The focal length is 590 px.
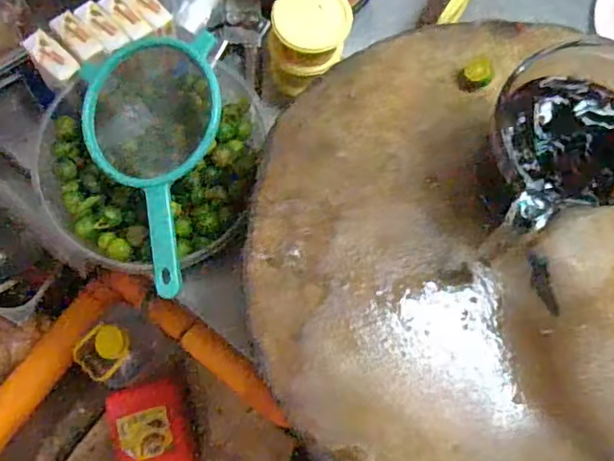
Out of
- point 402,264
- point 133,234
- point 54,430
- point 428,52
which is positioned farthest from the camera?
point 54,430

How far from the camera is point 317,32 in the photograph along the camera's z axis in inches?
24.15

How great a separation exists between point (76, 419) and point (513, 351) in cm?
99.1

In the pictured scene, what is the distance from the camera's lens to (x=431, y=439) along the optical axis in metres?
0.448

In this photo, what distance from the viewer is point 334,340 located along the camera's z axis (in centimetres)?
46.2

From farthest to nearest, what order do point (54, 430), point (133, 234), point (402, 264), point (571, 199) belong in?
point (54, 430), point (133, 234), point (402, 264), point (571, 199)

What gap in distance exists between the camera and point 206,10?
2.334 feet

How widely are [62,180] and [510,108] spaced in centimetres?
43.5

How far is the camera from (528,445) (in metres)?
0.445

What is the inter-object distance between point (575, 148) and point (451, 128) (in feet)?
0.367

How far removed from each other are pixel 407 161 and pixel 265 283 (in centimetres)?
16.3

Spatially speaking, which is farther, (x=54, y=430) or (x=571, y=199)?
(x=54, y=430)

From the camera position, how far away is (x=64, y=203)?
1.943ft

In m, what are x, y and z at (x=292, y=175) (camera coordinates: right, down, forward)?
(-0.013, -0.048, 0.501)

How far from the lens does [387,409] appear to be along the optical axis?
1.489ft

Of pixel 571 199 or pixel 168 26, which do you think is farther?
pixel 168 26

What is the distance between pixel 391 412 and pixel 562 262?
181 millimetres

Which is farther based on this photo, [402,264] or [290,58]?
[290,58]

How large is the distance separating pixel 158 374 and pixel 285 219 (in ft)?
2.510

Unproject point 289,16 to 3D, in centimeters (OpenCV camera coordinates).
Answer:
(-1.9, -22.6, 60.9)

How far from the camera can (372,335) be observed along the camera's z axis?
467mm

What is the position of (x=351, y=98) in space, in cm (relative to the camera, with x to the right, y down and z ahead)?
(3.9, -11.8, 52.3)

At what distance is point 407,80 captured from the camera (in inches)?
20.83
